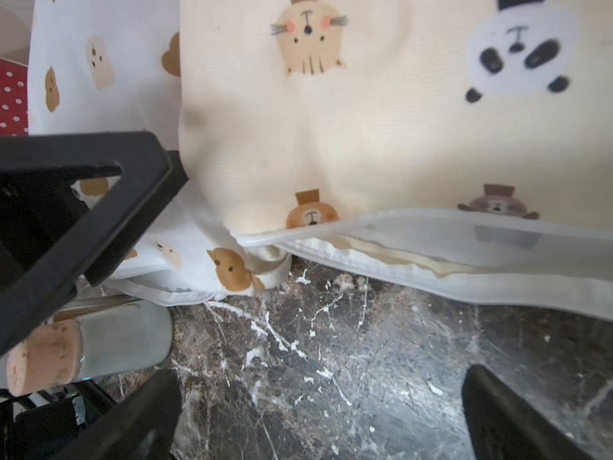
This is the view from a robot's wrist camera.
Operator: Which object has the greater depth, the spot at pixel <255, 219> or the spot at pixel <382, 75>?
A) the spot at pixel <382, 75>
B) the spot at pixel <255, 219>
Robot: B)
Operator: Of the spot at pixel <416, 175> and the spot at pixel <393, 299>, which one is farther from the camera?
A) the spot at pixel <393, 299>
B) the spot at pixel <416, 175>
Robot: A)
Operator: Say which is more distant from the camera: the spot at pixel <145, 350> or the spot at pixel <345, 282>.
A) the spot at pixel <345, 282>
B) the spot at pixel <145, 350>
Robot: B)
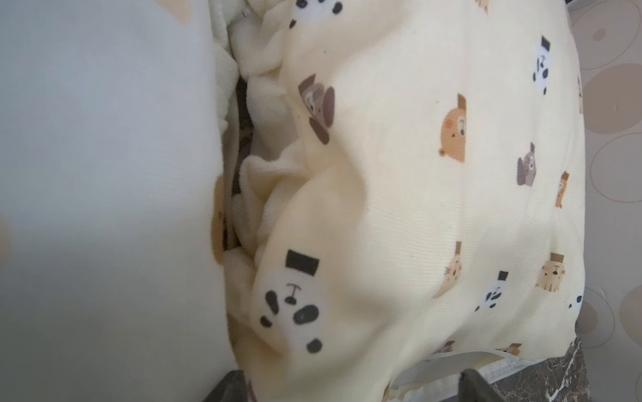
Operator: Which object has the greater depth, the spot at pixel <485, 221> or the spot at pixel <422, 221>?
A) the spot at pixel <485, 221>
B) the spot at pixel <422, 221>
Robot: A)
Operator: Of the spot at pixel <375, 117> and the spot at pixel <53, 397>, which one is farther from the camera?
A) the spot at pixel <53, 397>
B) the spot at pixel <375, 117>
Robot: B)
Operator: Say which is more distant from the camera: the spot at pixel <60, 296> or the spot at pixel <630, 241>.
A) the spot at pixel <60, 296>
B) the spot at pixel <630, 241>
Robot: B)
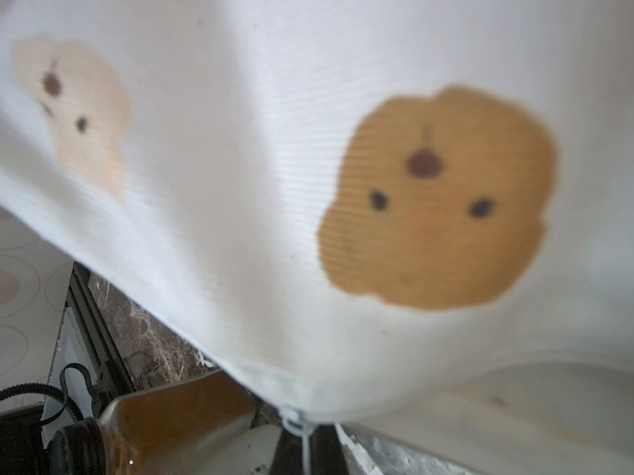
Operator: Which object has the greater depth, the spot at pixel <258, 451> or the spot at pixel <81, 389>?
A) the spot at pixel <258, 451>
B) the spot at pixel <81, 389>
Robot: B)
Operator: Of the spot at pixel <219, 391> and the spot at pixel <183, 445>, which one is farther from the camera?
A) the spot at pixel <183, 445>
B) the spot at pixel <219, 391>
Robot: B)
Operator: Say which is more distant from the camera: the spot at pixel <112, 408> or the spot at pixel <162, 350>.
A) the spot at pixel <112, 408>
B) the spot at pixel <162, 350>
Robot: B)
